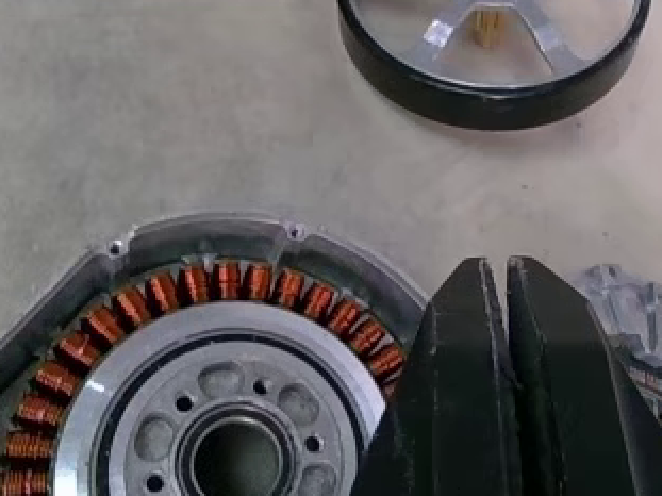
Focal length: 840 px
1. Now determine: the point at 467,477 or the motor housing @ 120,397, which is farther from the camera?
The motor housing @ 120,397
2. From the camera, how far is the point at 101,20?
About 19 centimetres
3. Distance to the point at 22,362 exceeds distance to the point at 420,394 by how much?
About 8 centimetres
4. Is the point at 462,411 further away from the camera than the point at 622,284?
No
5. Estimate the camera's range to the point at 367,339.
About 15 centimetres
